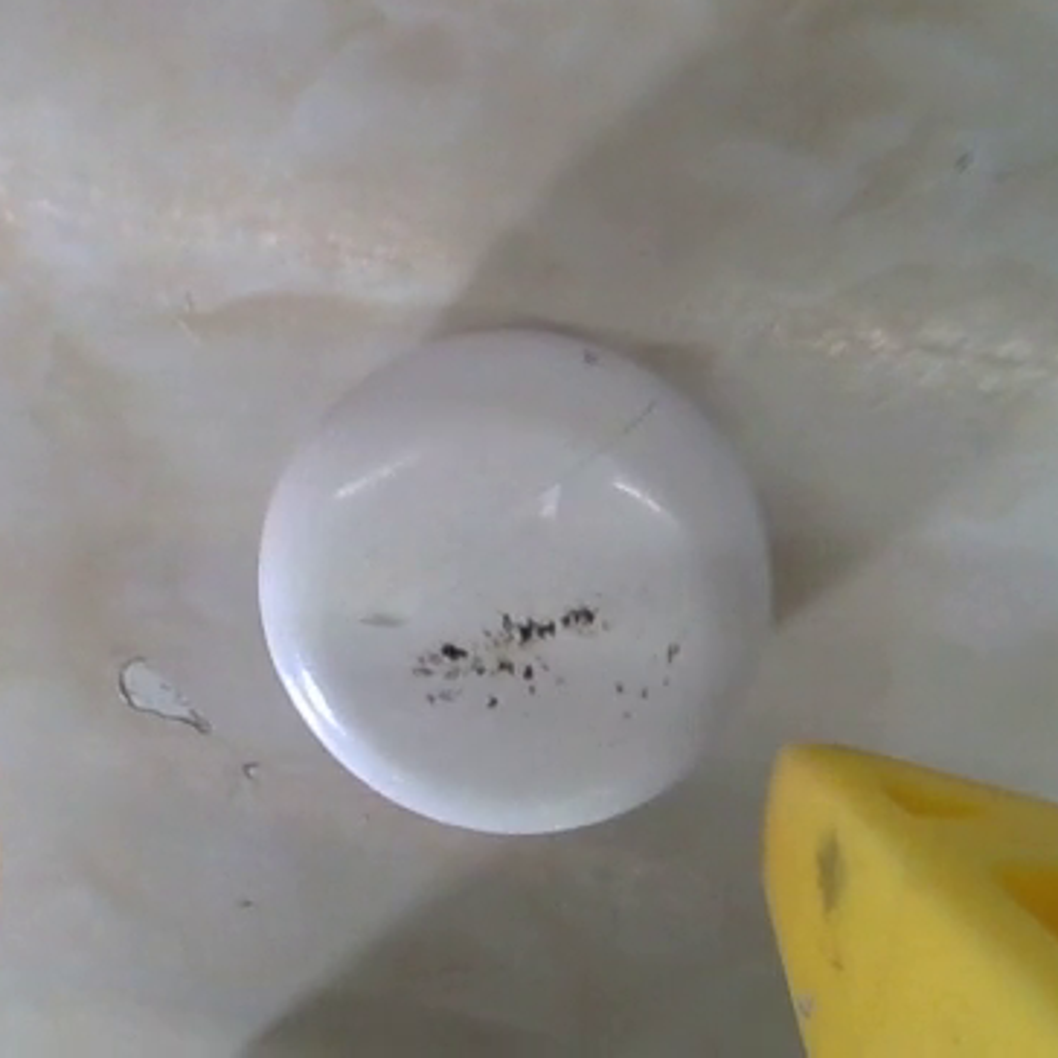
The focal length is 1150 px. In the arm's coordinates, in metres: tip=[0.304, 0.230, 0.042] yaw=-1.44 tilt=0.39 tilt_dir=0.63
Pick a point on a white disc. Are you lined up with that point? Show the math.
White disc: pixel (518, 579)
Going straight down, the gripper lands at: (400, 745)
Offset right in the image ≈ 0.010 m
Offset up in the image ≈ 0.017 m
Image right, in the arm's axes = (cos(yaw), sin(yaw)) = (cos(-1.44), sin(-1.44)) = (0.130, -0.991)
Image up, in the arm's axes = (-sin(yaw), cos(yaw)) = (0.991, 0.130)
Move = offset right * image right + offset up * image up = 0.010 * (0.130, -0.991) + 0.017 * (0.991, 0.130) = (0.018, -0.008) m
New position = tip + move = (0.304, 0.230) + (0.018, -0.008) = (0.322, 0.222) m
Distance to move = sqrt(0.018^2 + (-0.008)^2) = 0.01970 m
Lined up (within 0.02 m)? 0.01970 < 0.02, so yes
